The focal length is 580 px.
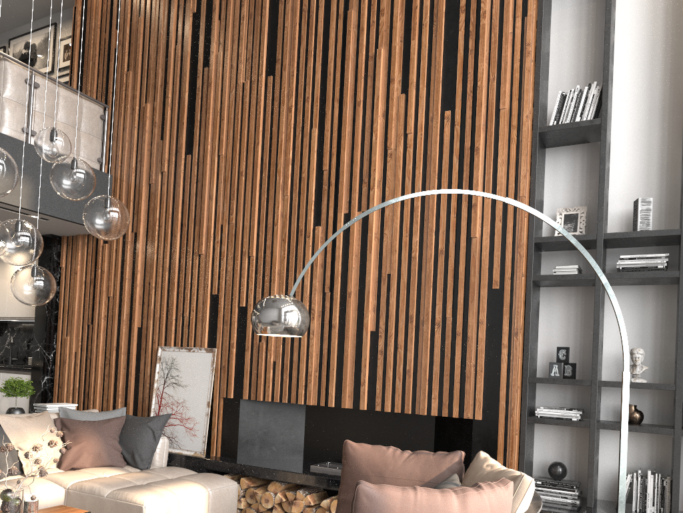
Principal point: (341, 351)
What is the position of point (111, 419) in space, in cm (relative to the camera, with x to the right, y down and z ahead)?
(-205, 61, 522)

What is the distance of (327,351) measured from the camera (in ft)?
16.0

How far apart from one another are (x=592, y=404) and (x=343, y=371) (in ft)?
6.16

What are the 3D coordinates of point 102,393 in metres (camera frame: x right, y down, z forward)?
(-2.52, 0.44, 6.15)

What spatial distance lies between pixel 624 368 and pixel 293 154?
3.35 m

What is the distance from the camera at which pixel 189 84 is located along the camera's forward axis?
577cm

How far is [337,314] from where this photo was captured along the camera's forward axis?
4.83m

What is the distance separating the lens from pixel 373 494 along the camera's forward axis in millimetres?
2286

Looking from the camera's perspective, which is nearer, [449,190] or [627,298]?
[449,190]

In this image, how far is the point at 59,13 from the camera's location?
24.8ft

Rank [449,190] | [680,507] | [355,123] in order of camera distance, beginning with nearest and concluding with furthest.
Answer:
1. [449,190]
2. [680,507]
3. [355,123]

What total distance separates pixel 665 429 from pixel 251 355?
329cm

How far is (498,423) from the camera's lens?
421cm

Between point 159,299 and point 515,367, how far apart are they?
11.6 feet

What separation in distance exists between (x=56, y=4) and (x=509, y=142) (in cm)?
645

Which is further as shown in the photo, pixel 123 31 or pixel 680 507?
pixel 123 31

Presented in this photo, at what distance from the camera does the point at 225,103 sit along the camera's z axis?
5500 mm

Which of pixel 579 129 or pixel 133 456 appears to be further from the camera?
pixel 133 456

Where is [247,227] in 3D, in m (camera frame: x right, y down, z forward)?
(-0.86, -1.13, 5.31)

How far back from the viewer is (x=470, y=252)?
4.35 metres

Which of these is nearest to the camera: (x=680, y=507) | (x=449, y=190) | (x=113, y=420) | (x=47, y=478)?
(x=449, y=190)

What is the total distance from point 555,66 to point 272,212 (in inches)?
102

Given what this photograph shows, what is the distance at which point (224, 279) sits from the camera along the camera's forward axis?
5433mm
